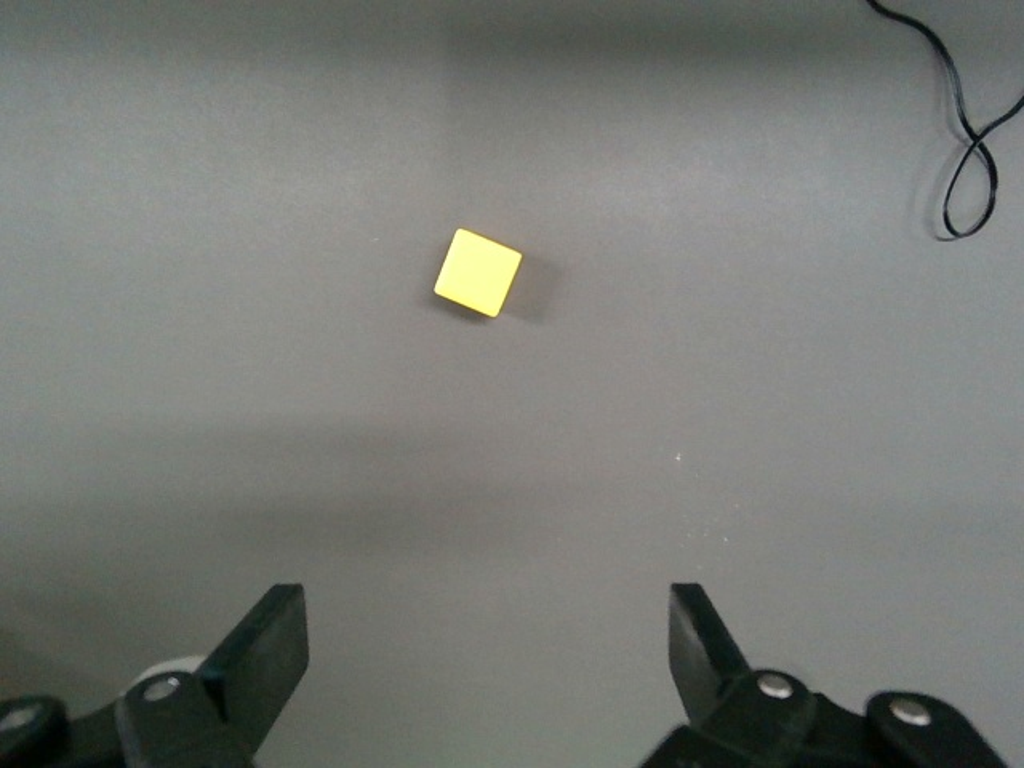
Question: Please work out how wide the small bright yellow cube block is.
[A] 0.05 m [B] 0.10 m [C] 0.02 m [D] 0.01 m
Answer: [A]

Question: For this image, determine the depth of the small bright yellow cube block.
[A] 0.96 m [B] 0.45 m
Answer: [B]

